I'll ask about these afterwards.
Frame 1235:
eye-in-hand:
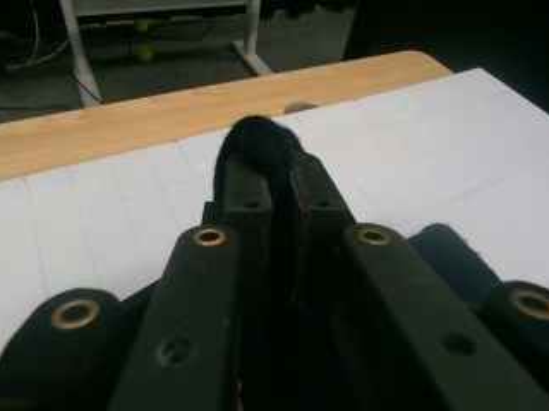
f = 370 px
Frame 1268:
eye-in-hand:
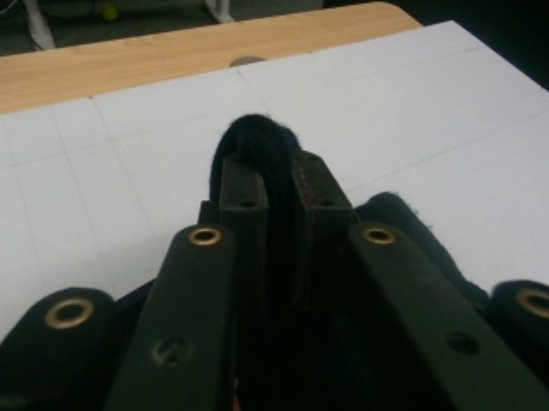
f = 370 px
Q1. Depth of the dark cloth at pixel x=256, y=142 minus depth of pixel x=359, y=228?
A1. 2.5 cm

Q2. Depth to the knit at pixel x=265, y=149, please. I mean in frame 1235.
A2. 10.3 cm

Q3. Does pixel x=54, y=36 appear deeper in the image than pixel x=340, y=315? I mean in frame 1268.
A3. yes

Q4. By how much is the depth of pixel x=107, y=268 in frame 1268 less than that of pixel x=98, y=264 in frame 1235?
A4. 4.2 cm

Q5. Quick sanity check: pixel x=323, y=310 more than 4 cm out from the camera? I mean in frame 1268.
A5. yes

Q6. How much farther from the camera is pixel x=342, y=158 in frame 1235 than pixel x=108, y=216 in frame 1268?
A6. 12.7 cm

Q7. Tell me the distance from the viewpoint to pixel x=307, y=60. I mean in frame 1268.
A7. 34.2 cm

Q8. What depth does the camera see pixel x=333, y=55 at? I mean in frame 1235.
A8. 185.4 cm

